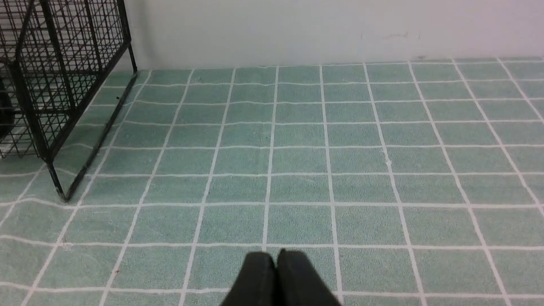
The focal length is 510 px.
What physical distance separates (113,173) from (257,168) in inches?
4.52

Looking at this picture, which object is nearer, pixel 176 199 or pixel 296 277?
pixel 296 277

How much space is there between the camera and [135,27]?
0.563 m

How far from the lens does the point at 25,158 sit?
0.431 metres

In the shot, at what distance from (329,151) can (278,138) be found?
0.154 ft

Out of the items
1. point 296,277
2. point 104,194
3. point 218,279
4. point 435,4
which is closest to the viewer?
point 296,277

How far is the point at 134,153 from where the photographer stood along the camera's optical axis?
0.427 m

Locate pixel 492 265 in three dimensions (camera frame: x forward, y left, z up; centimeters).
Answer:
(30.7, -13.0, -6.6)

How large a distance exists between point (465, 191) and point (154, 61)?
370 mm

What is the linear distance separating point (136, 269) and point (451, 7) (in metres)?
0.391

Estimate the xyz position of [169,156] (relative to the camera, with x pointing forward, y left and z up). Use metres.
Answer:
(0.421, 0.085, -0.003)

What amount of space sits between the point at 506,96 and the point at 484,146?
0.087 m

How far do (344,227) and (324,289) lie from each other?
0.820 feet

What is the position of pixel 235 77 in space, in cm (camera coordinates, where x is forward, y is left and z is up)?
(53.8, 3.9, 7.9)

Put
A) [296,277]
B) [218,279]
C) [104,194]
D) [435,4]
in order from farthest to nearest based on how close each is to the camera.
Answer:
[435,4] > [104,194] > [218,279] > [296,277]

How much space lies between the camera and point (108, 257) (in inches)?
12.97

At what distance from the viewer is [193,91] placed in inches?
20.37

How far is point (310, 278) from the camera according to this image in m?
0.100

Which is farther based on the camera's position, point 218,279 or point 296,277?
point 218,279

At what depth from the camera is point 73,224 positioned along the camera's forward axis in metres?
0.358

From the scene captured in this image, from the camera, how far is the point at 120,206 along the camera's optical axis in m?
0.371

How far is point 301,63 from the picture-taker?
1.847 ft

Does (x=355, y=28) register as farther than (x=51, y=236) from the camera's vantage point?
Yes
